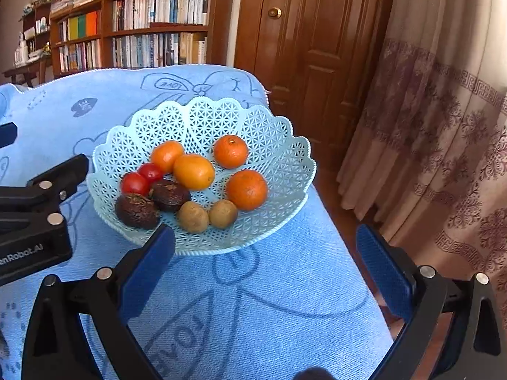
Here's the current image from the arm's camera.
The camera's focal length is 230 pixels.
If the dark brown fruit at pixel (138, 212) slid steadily leftward across the picture while the orange at pixel (246, 189) stayed put, would their side-to-side gap shrink at first?
No.
Project the centers of the orange at pixel (246, 189) and the dark brown fruit at pixel (138, 212) onto the image's horizontal axis. Which end of the resulting interval, right or left, comes from the dark brown fruit at pixel (138, 212)?
Left.
